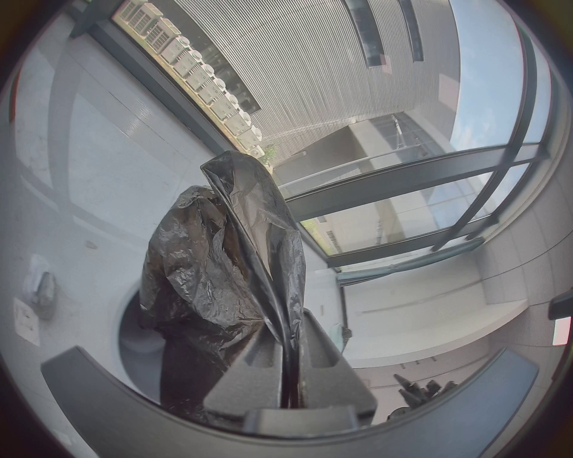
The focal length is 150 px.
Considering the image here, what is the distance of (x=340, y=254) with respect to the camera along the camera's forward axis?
2.129 meters

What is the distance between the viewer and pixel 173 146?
431mm

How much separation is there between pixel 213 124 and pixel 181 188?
337mm

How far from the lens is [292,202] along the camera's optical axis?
3.413 feet

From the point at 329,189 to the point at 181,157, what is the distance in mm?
811

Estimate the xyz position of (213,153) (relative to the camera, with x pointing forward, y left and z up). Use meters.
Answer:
(0.611, 0.324, 0.341)

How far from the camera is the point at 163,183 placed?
15.36 inches

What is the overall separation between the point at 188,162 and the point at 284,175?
1.735ft

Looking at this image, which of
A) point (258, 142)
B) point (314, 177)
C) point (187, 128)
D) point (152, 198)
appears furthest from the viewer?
point (314, 177)

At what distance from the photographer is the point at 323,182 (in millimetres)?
944

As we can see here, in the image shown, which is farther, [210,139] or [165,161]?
[210,139]

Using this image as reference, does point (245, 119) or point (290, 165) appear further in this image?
point (290, 165)

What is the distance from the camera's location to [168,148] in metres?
0.410

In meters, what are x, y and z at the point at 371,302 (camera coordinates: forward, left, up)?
(2.359, -1.492, -1.272)

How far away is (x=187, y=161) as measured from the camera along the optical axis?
48.4cm

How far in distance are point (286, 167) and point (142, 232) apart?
743 mm

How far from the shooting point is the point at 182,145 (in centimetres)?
46.3

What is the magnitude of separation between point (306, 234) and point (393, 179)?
2.938 feet

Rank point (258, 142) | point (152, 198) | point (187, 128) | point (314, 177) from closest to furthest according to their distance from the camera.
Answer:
1. point (152, 198)
2. point (187, 128)
3. point (258, 142)
4. point (314, 177)

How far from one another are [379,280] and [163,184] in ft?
9.774

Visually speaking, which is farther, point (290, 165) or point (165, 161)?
point (290, 165)

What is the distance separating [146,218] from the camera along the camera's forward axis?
33.0 cm

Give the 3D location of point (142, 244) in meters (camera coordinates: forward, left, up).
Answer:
(0.310, 0.368, -0.037)
